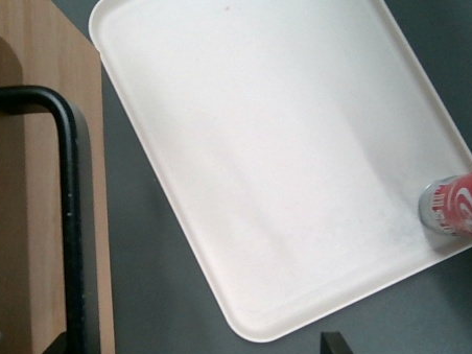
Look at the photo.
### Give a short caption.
Can on a white tray

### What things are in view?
A white tray, a red and silver can, a black handle, a light wooden surface and a dark grey surface are in view.

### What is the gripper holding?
The gripper doesn't appear to be holding anything.

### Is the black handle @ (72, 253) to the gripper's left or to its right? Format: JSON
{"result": "left"}

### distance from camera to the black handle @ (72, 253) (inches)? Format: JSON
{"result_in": 5}

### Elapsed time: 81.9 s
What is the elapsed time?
The elapsed time is 81.9 s.

